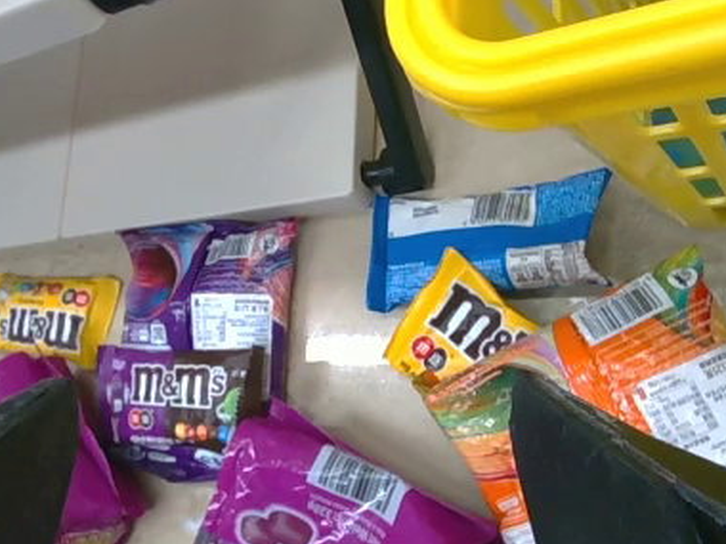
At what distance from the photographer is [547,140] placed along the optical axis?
0.388m

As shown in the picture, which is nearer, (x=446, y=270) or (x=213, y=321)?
(x=446, y=270)

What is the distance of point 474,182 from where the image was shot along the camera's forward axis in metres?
0.400

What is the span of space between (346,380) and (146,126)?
218 millimetres

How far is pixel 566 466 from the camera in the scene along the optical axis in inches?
4.75

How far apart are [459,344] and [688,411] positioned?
4.10 inches

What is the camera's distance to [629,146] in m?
0.211

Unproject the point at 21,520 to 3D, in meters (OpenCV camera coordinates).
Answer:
(-0.054, 0.039, 0.113)

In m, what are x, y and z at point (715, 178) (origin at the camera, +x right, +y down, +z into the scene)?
(0.112, -0.030, 0.250)

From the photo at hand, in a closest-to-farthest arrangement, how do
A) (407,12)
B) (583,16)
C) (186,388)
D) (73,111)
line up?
(407,12), (583,16), (186,388), (73,111)

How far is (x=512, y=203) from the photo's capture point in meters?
0.367

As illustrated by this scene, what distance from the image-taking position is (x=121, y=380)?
44.1 cm

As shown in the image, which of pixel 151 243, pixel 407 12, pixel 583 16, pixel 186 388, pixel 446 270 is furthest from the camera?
pixel 151 243

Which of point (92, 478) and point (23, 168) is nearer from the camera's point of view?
point (92, 478)

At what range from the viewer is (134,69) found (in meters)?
0.503

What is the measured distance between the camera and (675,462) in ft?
0.327

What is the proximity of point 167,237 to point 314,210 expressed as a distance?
100 millimetres

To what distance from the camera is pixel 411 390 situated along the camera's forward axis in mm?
392

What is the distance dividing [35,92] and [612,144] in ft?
1.561

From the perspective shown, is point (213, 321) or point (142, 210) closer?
point (213, 321)

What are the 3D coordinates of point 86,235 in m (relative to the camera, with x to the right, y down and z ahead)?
(-0.186, -0.025, 0.494)

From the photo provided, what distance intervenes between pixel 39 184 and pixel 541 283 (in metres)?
0.368

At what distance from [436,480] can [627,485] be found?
28.8cm
